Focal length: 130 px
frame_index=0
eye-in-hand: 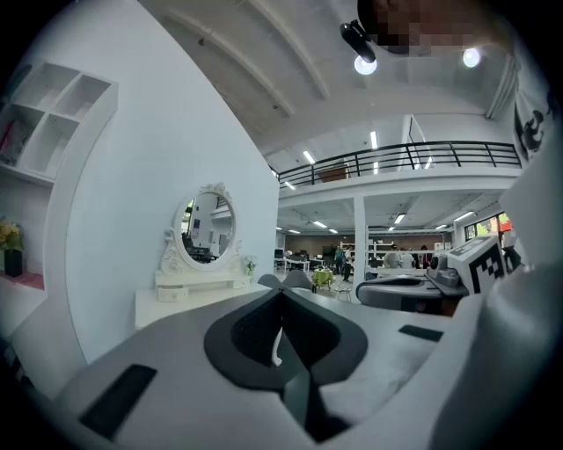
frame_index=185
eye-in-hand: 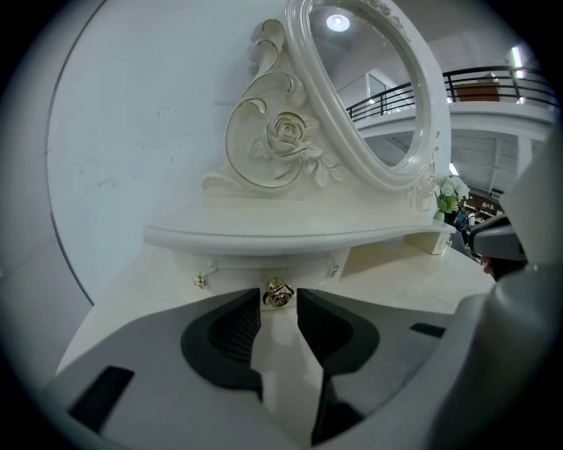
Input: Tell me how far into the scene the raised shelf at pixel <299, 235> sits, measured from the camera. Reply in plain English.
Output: Estimated at 0.08 m.
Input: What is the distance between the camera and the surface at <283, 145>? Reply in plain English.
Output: About 0.16 m from the camera.
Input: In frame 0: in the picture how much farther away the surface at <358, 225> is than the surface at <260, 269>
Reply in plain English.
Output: The surface at <358, 225> is 1.17 m farther back.
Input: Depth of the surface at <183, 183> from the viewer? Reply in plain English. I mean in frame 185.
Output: It's 0.20 m away.
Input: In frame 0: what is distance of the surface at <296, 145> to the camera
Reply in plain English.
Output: It's 4.99 m away.
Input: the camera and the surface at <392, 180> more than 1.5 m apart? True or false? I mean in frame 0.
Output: true
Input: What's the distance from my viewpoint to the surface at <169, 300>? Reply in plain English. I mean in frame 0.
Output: Close to 0.59 m.
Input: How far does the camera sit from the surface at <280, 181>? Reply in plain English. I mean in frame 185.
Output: That's 0.19 m.
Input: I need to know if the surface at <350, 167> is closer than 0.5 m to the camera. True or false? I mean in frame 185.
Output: true
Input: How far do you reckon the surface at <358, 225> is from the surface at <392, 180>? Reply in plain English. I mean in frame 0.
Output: Best guess: 1.25 m.
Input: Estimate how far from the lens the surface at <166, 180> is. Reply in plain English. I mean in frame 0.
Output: Its depth is about 0.73 m.
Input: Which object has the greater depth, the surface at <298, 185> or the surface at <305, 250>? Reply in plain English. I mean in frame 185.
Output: The surface at <298, 185>, by depth.
